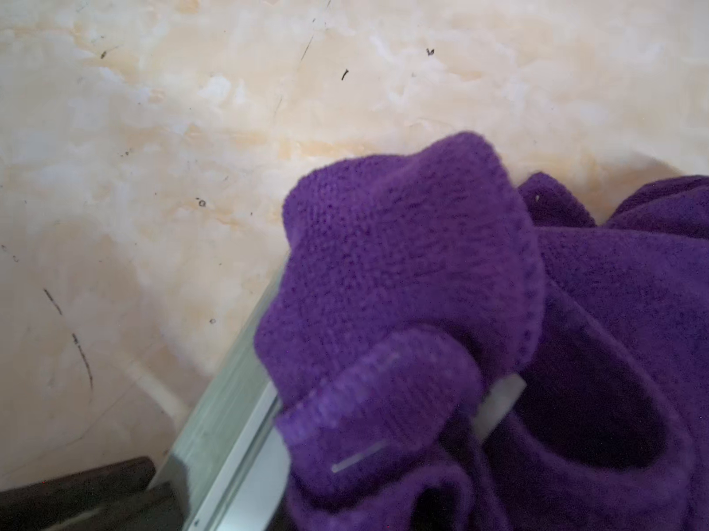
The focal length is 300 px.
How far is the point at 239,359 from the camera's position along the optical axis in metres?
0.115

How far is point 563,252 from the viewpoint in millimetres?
94

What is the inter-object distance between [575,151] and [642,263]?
0.081 metres

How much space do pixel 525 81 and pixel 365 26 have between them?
87 millimetres

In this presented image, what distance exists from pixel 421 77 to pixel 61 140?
179 mm

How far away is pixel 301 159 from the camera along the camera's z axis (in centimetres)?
13.9

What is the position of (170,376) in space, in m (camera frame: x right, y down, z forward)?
(-0.074, 0.041, 0.115)

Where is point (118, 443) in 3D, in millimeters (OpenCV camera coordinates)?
(-90, 63, 109)

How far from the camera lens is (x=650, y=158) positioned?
0.149 m

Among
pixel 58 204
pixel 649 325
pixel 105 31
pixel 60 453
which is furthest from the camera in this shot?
pixel 105 31

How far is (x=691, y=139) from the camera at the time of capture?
6.02 inches

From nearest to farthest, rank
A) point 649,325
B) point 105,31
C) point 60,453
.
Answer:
point 649,325
point 60,453
point 105,31

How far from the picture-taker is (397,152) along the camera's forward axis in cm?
14.2

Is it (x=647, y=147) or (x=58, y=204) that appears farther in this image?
(x=647, y=147)

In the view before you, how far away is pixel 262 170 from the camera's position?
137mm

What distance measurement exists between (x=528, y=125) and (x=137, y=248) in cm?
19.1

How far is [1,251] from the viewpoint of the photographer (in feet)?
0.398

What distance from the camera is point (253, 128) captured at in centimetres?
14.2

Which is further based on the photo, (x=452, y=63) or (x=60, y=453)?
(x=452, y=63)

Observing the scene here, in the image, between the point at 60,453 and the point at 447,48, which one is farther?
the point at 447,48

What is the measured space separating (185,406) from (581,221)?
0.548 feet

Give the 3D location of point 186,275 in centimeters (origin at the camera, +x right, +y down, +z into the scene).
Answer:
(-7.2, 0.4, 12.4)

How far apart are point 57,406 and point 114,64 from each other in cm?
15.3
